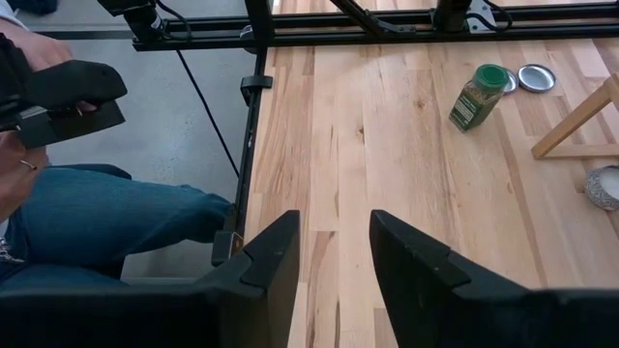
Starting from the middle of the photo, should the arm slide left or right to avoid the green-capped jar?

Left.

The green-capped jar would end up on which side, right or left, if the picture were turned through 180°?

Left.

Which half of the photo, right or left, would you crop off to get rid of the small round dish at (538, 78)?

Right.

